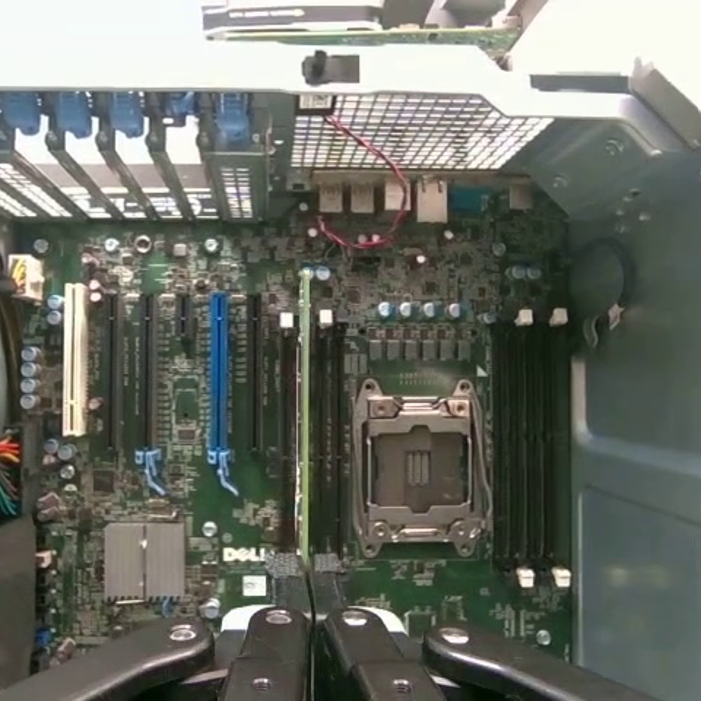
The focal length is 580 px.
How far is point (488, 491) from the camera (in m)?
0.332
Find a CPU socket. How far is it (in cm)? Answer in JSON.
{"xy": [421, 489], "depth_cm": 33.4}
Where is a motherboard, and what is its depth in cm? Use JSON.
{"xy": [250, 393], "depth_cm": 33.1}
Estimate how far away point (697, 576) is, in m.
0.240
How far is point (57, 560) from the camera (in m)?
0.331
